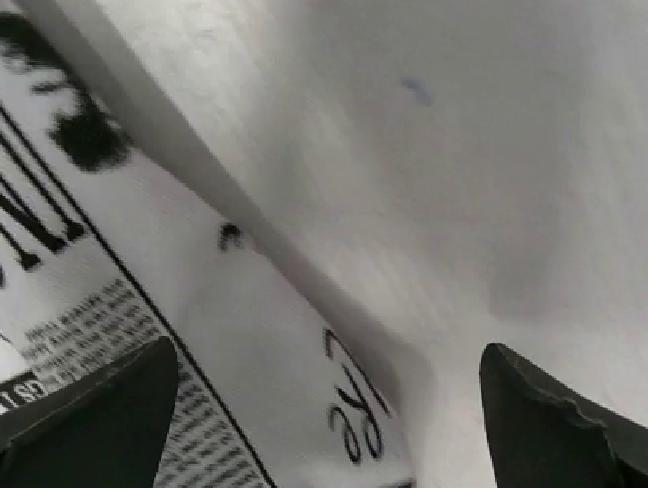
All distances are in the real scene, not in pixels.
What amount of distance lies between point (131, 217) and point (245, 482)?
0.230 ft

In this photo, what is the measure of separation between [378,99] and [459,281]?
0.160 feet

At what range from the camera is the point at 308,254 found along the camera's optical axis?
0.514 ft

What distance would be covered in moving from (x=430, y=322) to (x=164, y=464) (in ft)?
0.25

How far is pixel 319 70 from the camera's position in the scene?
5.31 inches

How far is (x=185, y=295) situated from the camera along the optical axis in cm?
14.5

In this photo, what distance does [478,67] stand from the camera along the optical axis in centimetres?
12.9

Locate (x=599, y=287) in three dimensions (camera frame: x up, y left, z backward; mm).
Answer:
(-10, -66, -146)

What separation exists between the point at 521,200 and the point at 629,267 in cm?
3.1

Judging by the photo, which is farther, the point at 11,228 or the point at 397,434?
the point at 397,434

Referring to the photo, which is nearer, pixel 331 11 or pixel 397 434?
pixel 331 11

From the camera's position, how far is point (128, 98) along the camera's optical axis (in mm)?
146

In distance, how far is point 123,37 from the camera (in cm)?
13.9

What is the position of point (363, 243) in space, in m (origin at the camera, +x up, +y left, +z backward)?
(0.000, -0.010, -0.152)

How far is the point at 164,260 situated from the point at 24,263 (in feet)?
0.09

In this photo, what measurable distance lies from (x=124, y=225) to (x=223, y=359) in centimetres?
3.8

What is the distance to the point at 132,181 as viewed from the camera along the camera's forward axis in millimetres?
135

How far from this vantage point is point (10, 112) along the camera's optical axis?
0.13m

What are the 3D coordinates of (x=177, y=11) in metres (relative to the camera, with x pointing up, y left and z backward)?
(0.048, 0.030, -0.135)

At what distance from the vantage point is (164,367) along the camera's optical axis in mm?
139

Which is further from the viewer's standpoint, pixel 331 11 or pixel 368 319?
pixel 368 319
